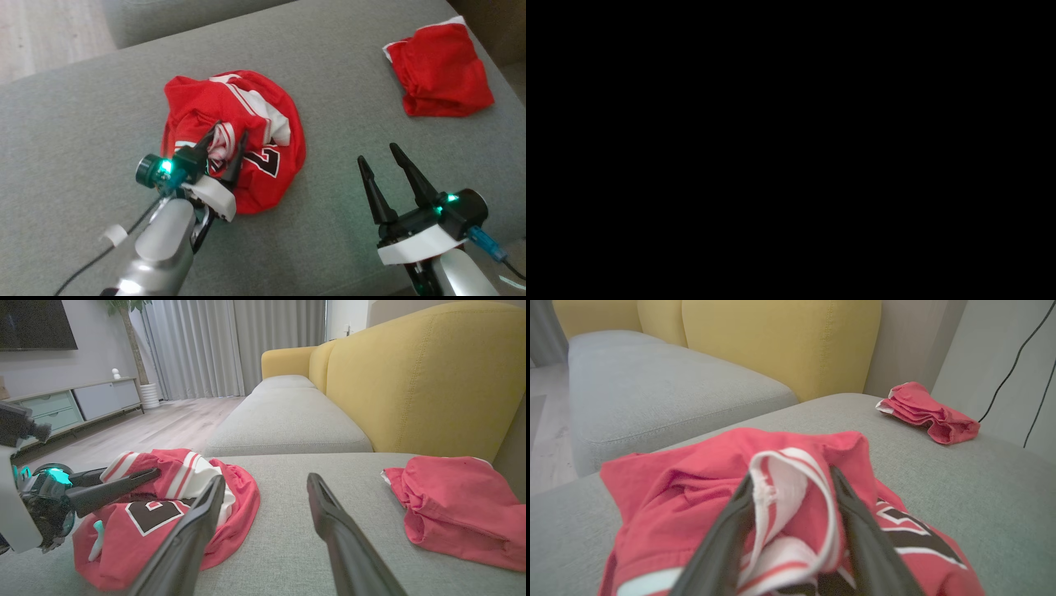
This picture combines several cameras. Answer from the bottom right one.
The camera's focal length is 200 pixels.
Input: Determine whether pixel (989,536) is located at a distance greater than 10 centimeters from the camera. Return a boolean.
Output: true
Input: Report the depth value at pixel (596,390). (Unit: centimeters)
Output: 49.1 centimeters
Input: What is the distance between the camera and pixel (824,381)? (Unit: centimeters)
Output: 64.5 centimeters
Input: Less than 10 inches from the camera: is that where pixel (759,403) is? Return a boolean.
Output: false
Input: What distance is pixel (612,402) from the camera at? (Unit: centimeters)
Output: 43.1 centimeters
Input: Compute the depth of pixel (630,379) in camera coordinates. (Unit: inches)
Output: 21.3 inches
